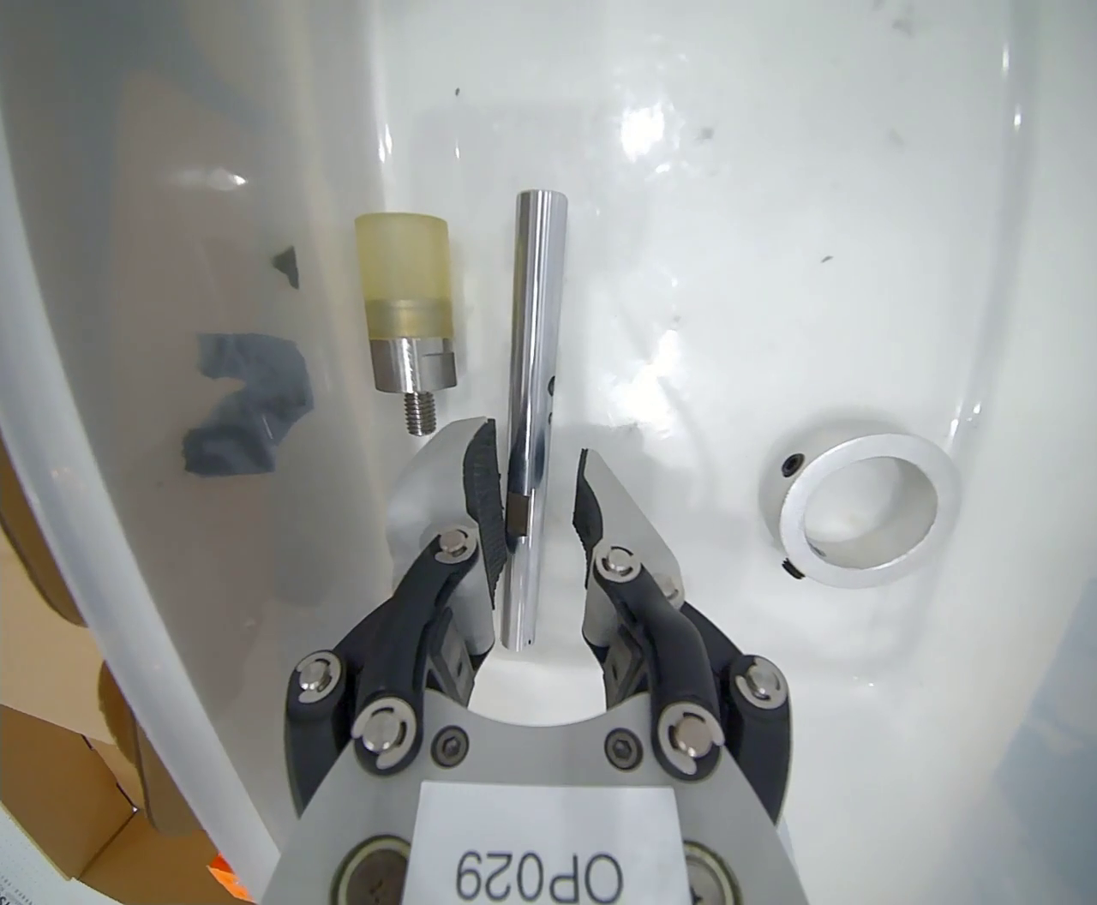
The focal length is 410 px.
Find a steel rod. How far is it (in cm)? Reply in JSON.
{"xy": [536, 326], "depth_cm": 11.8}
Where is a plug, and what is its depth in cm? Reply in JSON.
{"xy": [403, 301], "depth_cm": 10.7}
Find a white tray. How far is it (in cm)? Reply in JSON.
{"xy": [771, 257], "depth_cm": 11.0}
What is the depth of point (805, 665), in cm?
14.9
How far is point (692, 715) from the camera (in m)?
0.061
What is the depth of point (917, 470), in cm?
11.6
